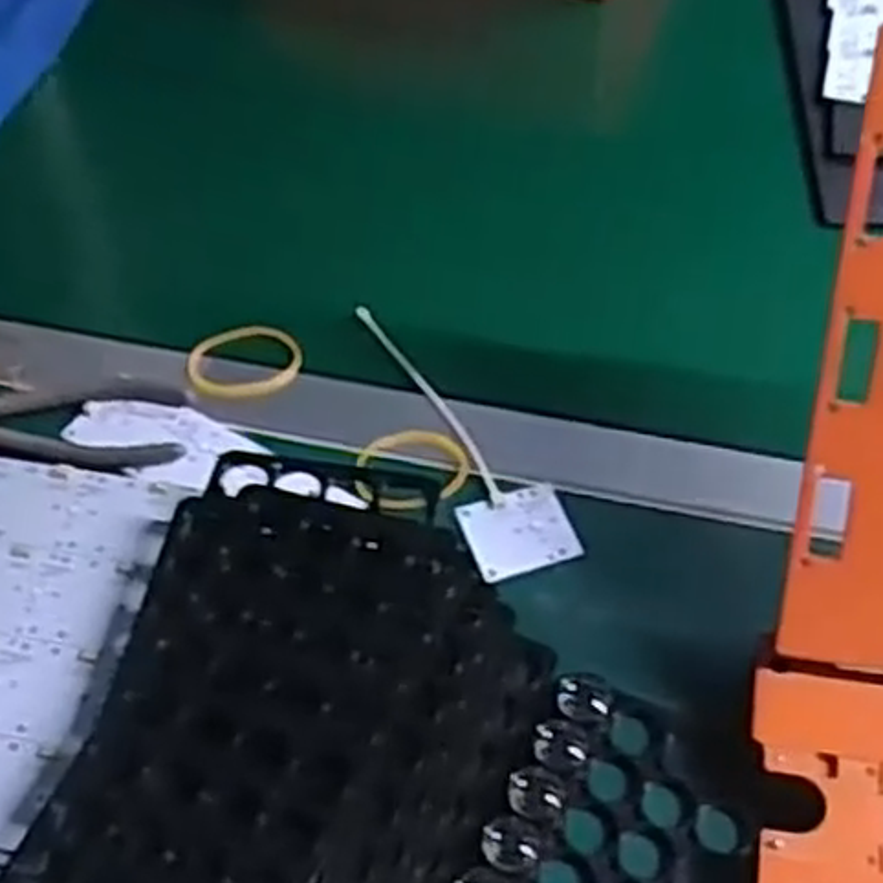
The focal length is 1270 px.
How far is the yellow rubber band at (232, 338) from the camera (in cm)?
66.5
